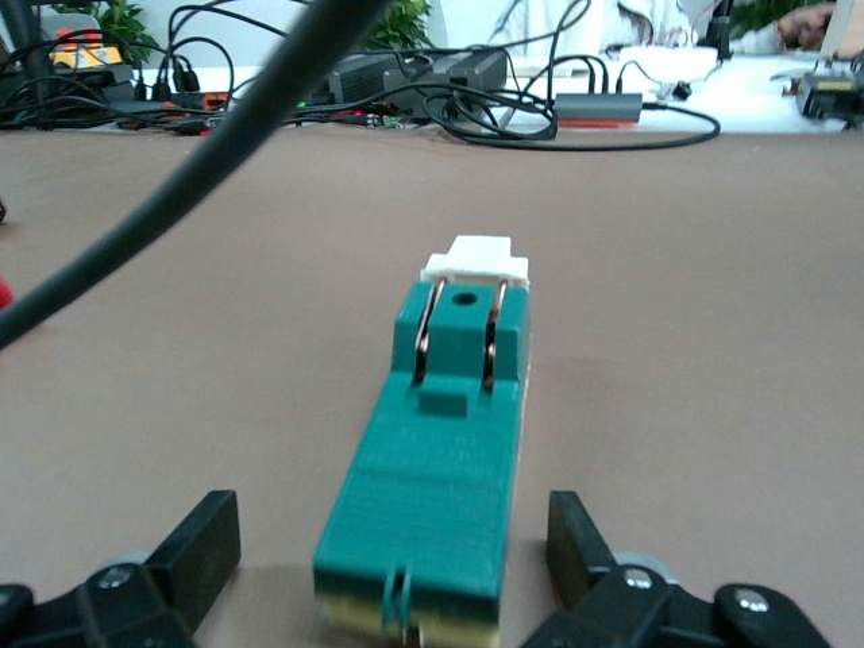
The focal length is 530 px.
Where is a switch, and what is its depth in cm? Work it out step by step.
Pixel: (439, 446)
Edge pixels: (365, 430), (518, 447)
Apparent size = sqrt((518 - 365)**2 + (447 - 430)**2) = 154 px
Physical size ~ 4.4 cm
Distance = focal length * physical size / apparent size = 530 * 4.4 / 154 = 15.1 cm
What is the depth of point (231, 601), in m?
0.141
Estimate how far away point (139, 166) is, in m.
0.526
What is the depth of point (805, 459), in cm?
17.0
